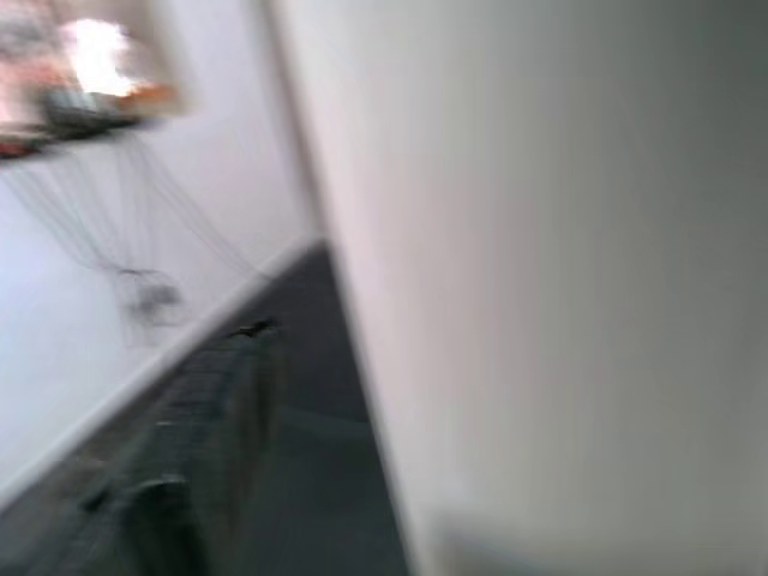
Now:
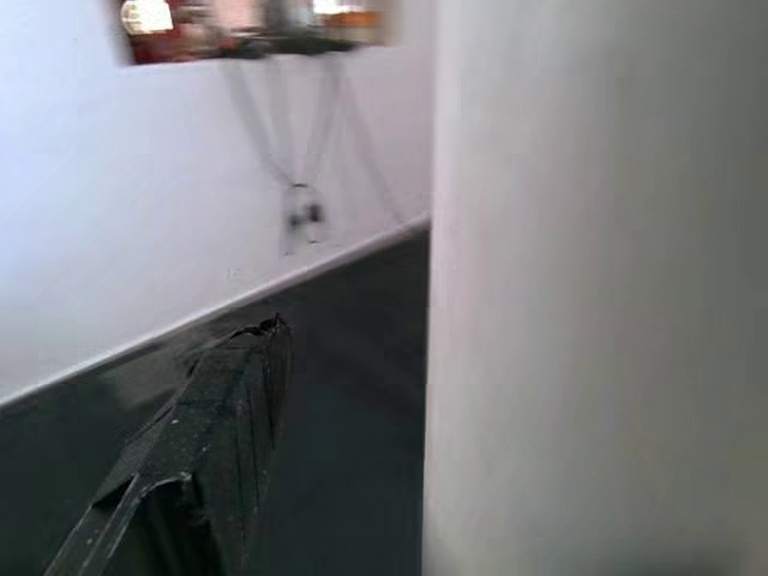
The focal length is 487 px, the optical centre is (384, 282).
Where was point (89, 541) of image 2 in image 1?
on the gripper
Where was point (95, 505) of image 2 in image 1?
on the gripper
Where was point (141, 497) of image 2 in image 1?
on the gripper
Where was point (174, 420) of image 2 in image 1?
on the gripper
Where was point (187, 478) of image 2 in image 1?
on the gripper
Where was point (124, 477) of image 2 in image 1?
on the gripper
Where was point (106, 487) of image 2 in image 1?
on the gripper
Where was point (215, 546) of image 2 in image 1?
on the gripper
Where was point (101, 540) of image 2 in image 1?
on the gripper
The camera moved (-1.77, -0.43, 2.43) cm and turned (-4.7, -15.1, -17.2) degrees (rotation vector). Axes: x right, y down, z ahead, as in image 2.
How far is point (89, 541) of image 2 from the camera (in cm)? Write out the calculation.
Match in image 1: it moves with the camera, so can't triangulate
Depth ~ 5.7 cm
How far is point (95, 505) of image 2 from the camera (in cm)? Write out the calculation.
Match in image 1: it moves with the camera, so can't triangulate
Depth ~ 6.3 cm
